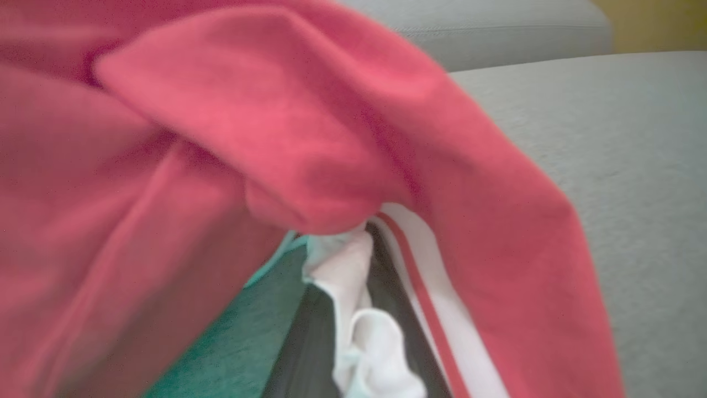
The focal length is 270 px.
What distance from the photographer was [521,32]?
43.7cm

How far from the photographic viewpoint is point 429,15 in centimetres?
39.8

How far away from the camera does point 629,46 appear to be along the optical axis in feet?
1.603

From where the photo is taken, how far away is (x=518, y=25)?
0.434 metres

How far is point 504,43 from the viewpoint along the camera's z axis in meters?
0.431

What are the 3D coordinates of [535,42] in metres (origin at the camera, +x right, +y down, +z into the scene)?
(0.316, -0.292, 0.453)

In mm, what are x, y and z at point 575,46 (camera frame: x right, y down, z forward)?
(428, -317, 496)

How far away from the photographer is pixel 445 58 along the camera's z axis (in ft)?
1.327

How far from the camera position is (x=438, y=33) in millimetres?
390

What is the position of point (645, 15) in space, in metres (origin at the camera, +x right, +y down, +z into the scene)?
(0.537, -0.359, 0.451)

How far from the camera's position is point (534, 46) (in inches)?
17.93

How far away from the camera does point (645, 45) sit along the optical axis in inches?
18.67
